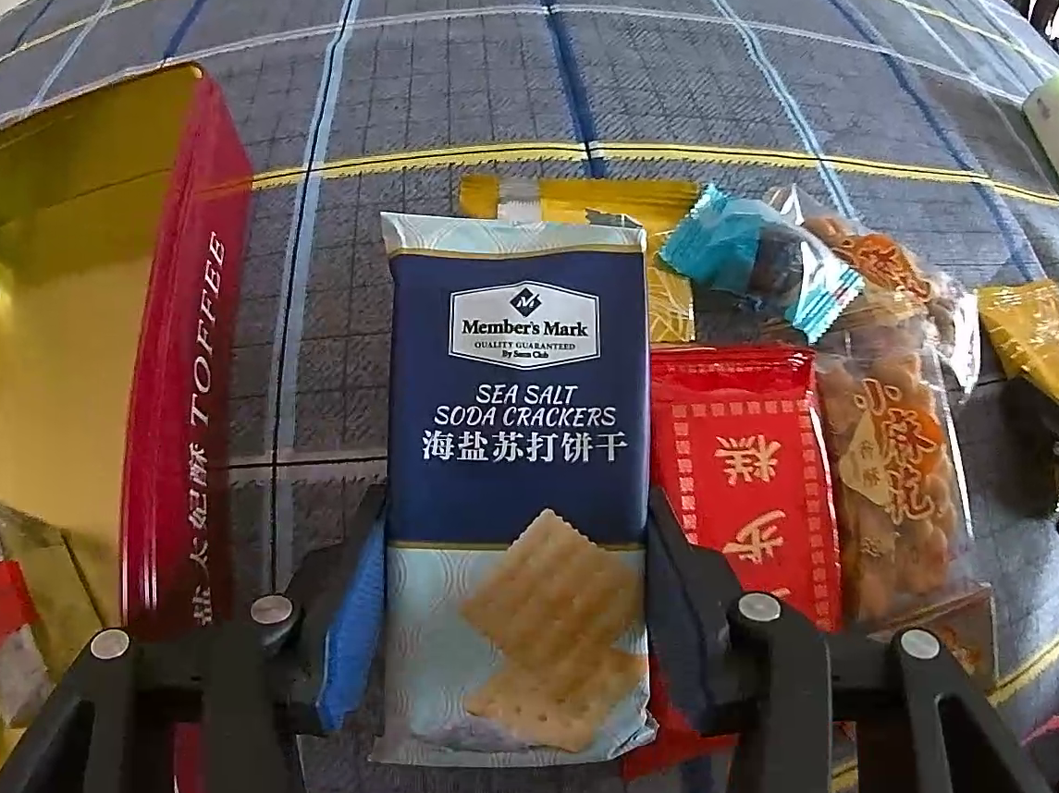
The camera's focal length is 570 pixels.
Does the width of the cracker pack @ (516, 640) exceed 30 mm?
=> Yes.
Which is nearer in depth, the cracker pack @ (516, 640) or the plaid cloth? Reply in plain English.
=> It looks like the cracker pack is nearer.
